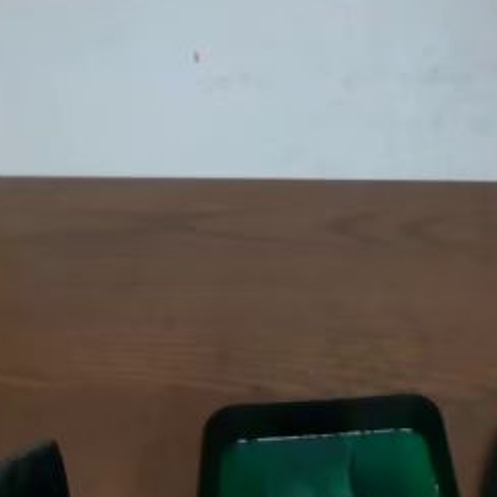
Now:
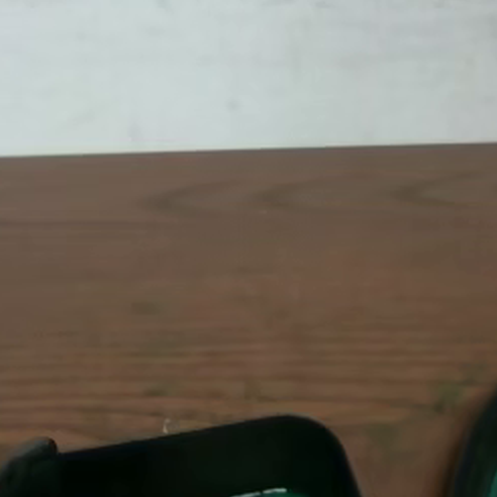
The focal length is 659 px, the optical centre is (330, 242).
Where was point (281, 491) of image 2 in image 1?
[408, 430]
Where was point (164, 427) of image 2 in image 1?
[346, 387]
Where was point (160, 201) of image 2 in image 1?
[338, 225]
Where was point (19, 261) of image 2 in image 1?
[254, 268]
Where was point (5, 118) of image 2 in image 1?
[235, 155]
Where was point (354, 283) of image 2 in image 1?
[463, 302]
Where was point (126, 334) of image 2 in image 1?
[322, 326]
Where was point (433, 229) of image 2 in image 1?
out of view
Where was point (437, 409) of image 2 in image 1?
out of view
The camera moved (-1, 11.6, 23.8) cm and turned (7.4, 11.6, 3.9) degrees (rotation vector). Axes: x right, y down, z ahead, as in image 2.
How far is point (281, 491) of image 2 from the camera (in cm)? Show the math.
Same point in image 1: (408, 430)
Lens distortion: small
Corrected for the turn = (408, 430) rotated by (-7.4, -11.6, -3.9) degrees = (291, 523)
Disparity in y = 523 - 491 = 32 px
Pixels from centre = 523 - 242 = 281 px
Depth = (focal length × move down - pixels from centre × move ahead) / disparity = (659 × 11.6 - 281 × 23.8) / 32 = (7644.4 - 6687.8) / 32 = 956.6 / 32 = 29.9 cm
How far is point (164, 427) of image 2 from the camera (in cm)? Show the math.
Same point in image 1: (346, 387)
Lens distortion: small
Corrected for the turn = (346, 387) rotated by (-7.4, -11.6, -3.9) degrees = (223, 486)
Disparity in x = 223 - 164 = 59 px
Pixels from centre = 223 - 330 = -107 px
Depth = (focal length × move right - pixels from centre × move ahead) / disparity = (659 × (-1) - (-107) × 23.8) / 59 = (-659 - (-2546.6)) / 59 = 1887.6 / 59 = 32.0 cm
